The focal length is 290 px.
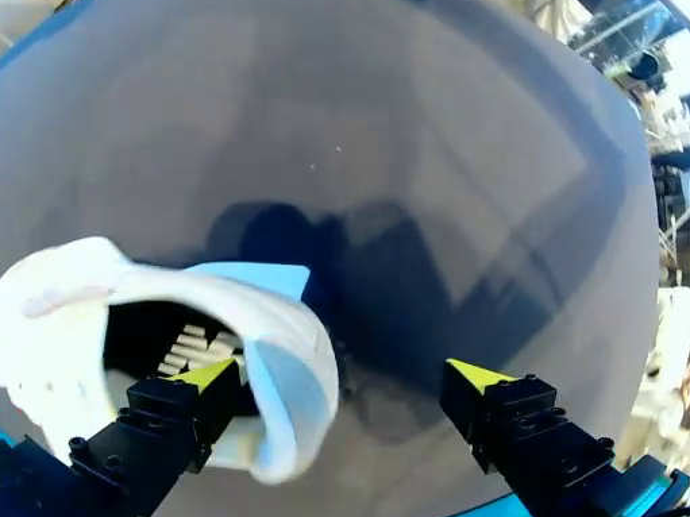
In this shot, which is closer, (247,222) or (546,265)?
(247,222)

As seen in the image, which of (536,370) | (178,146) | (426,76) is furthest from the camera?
(536,370)

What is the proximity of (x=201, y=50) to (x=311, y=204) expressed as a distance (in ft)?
0.545

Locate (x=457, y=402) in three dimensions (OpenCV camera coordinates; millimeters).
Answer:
(42, 55, 92)

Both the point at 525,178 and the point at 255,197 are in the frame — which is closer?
the point at 255,197

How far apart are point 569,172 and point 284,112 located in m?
0.290

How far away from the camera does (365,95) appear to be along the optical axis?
18.9 cm

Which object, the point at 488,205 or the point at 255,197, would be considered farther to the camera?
the point at 488,205

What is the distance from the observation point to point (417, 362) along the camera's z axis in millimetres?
195

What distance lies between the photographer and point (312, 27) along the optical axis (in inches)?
7.14

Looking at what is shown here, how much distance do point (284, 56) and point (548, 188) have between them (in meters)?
0.265

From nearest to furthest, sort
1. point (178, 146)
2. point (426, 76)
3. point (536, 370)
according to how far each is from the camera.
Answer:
point (178, 146)
point (426, 76)
point (536, 370)

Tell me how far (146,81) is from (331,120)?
16.3 cm

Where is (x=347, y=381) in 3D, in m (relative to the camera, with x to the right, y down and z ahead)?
(0.002, 0.086, 0.186)

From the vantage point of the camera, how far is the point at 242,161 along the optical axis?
0.571ft

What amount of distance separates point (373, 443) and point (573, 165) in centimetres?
34.3

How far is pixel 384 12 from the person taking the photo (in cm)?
19.3

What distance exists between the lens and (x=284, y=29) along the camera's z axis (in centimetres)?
17.7

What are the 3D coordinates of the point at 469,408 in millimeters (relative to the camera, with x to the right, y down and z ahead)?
(43, 52, 82)

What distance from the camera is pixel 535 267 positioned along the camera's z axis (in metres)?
0.216

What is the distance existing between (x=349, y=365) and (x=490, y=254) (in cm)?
13.8

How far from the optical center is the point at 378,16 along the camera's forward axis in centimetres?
19.2

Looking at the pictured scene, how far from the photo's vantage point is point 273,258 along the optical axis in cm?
17.8
